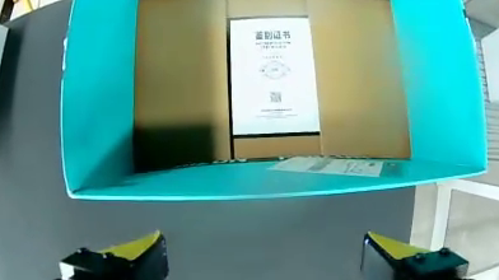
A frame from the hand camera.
The width across the paper sheet at (273, 73) works out to 113 mm.
